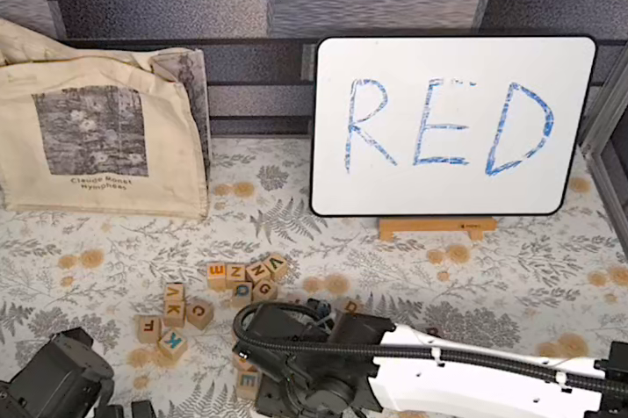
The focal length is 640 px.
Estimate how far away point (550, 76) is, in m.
0.96
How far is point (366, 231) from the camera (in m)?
1.10
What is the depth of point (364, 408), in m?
0.58
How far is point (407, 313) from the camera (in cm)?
100.0
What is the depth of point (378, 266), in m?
1.06
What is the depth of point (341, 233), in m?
1.10
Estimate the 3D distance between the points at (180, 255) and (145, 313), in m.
0.12
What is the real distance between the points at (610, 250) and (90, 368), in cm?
92.2
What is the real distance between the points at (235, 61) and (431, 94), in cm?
36.3
